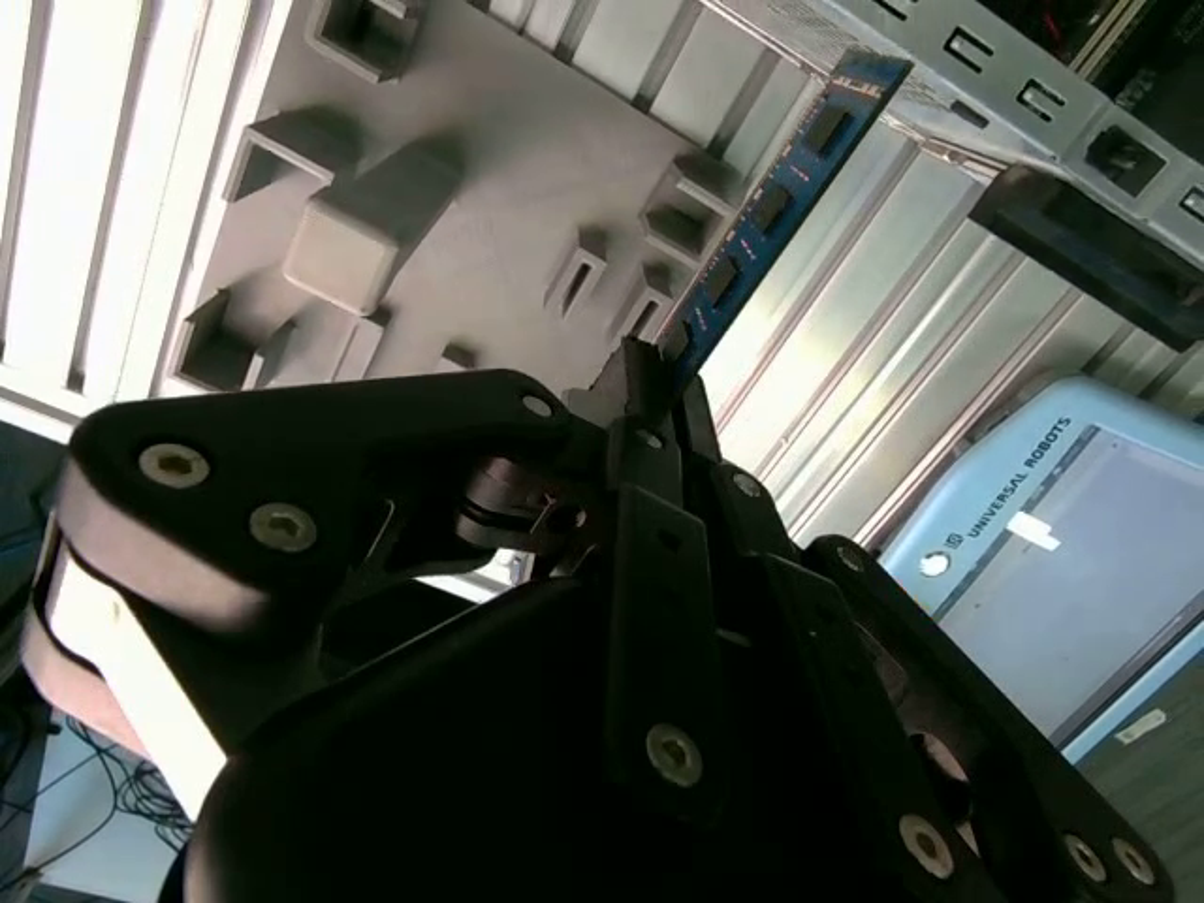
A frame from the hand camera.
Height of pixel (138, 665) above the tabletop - 12.0 inches
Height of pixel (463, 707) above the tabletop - 12.1 inches
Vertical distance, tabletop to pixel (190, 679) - 12.1 inches
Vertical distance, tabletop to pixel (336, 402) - 10.6 inches
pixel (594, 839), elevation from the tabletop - 12.5 inches
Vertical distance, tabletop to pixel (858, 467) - 0.0 inches
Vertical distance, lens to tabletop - 13.9 inches
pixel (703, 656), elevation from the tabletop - 11.7 inches
